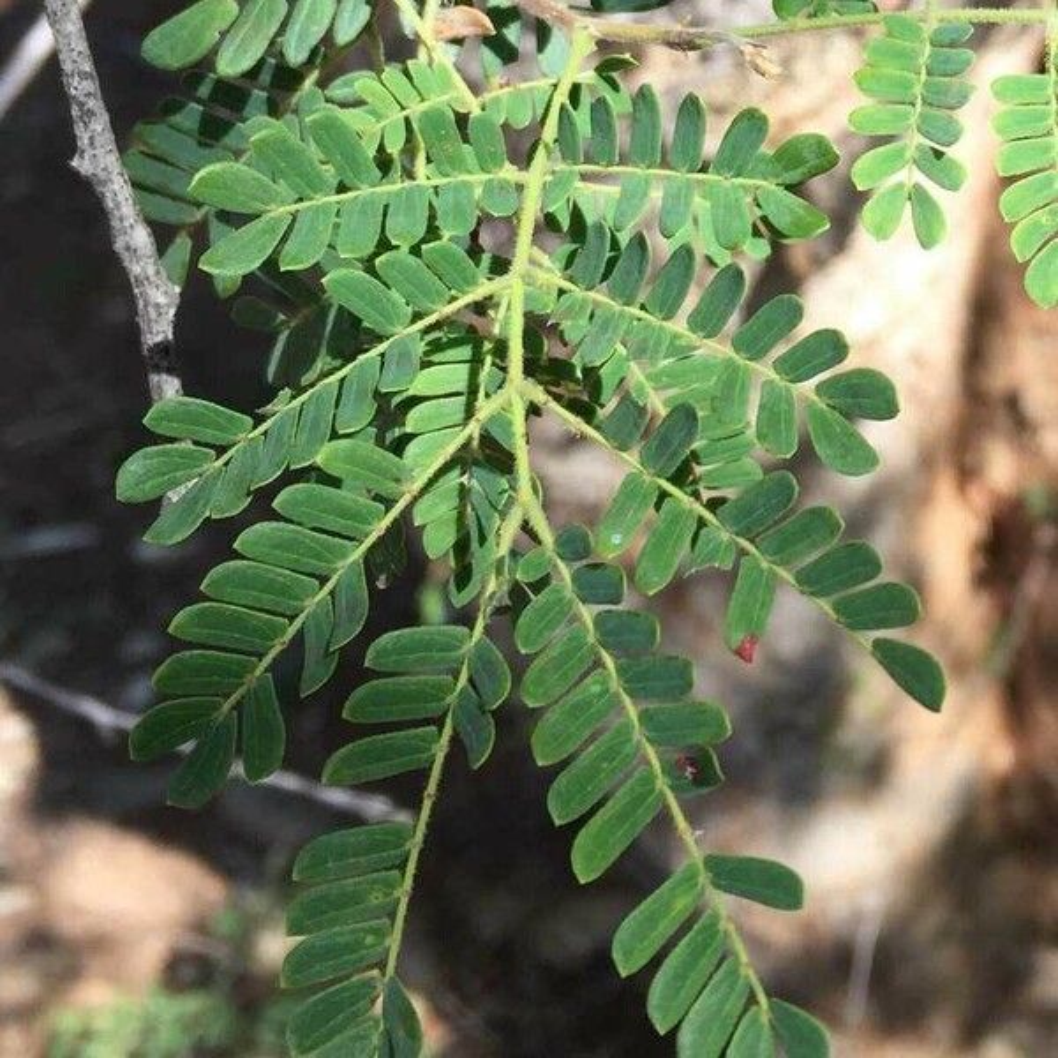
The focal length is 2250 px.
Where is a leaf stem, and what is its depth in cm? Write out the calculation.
Pixel: (653, 760)
Edges: (533, 499), (769, 1014)
Size in the image = sqrt((769 - 533)^2 + (1014 - 499)^2) = 566 px
Actual size: about 5.7 cm
Depth = focal length * actual size / size in the image = 2250 * 5.7 / 566 = 22.7 cm
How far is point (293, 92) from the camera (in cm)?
28.2
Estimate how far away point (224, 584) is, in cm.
23.3
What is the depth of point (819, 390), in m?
0.240
